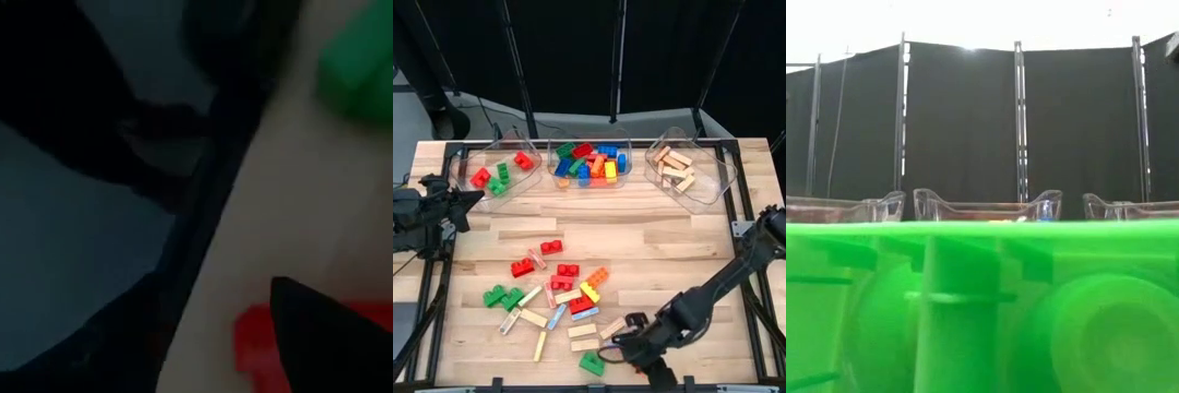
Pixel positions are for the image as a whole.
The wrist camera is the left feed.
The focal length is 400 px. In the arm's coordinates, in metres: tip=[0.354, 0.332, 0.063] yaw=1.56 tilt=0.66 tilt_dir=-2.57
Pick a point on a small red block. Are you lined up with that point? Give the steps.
Small red block: at (254, 355)
Going straight down, the gripper lands at: (271, 289)
Offset right in the image ≈ 0.000 m
Offset up in the image ≈ -0.023 m
Image right, in the arm's axes = (cos(yaw), sin(yaw)) = (cos(1.56), sin(1.56)) = (0.011, 1.000)
Image up, in the arm's axes = (-sin(yaw), cos(yaw)) = (-1.000, 0.011)
Move = offset right · image right + offset up · image up = 0.000 · (0.011, 1.000) + (-0.023) · (-1.000, 0.011) = (0.023, 0.000) m
Target = tip + move = (0.354, 0.332) + (0.023, 0.000) = (0.377, 0.332) m
Distance to move = √(0.023² + 0.000²) = 0.023 m
Lined up (within 0.02 m)? 0.023 ≥ 0.02, so no
